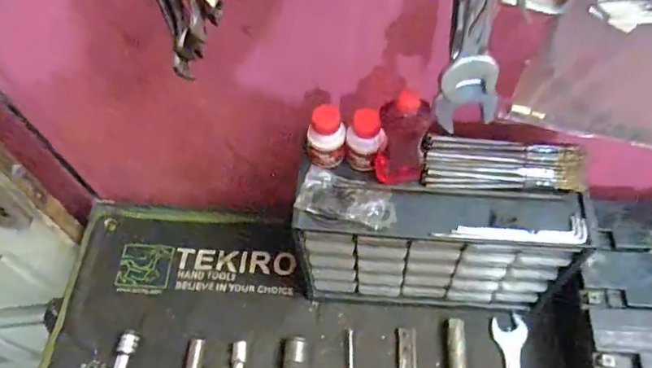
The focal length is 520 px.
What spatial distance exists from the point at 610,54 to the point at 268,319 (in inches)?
18.96

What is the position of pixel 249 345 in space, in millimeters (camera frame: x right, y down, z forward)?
(-97, 203, 652)

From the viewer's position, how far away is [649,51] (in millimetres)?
381

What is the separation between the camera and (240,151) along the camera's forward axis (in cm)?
64.3

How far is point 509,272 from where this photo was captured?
580 millimetres

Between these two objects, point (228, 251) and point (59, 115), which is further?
point (228, 251)

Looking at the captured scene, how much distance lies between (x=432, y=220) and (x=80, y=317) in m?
0.474

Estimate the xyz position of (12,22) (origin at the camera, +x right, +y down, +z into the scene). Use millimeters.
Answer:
(-321, -166, 531)

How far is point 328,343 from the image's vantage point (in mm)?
654

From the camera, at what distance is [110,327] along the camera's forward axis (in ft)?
2.239

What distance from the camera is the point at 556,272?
57.6 centimetres

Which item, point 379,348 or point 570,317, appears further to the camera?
point 379,348

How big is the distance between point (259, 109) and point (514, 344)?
1.402 feet

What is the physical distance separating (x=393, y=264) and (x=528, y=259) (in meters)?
0.143

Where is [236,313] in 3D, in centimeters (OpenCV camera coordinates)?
(-11.7, 16.8, 67.3)

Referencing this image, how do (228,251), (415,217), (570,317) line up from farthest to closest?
(228,251)
(570,317)
(415,217)

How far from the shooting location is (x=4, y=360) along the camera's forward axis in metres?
1.293

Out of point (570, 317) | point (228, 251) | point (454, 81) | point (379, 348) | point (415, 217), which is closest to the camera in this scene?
point (454, 81)

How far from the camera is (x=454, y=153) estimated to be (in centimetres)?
54.0

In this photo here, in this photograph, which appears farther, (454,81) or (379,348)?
(379,348)

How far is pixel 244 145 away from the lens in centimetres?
63.5

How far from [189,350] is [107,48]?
1.215 feet

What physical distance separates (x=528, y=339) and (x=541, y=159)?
0.249 metres
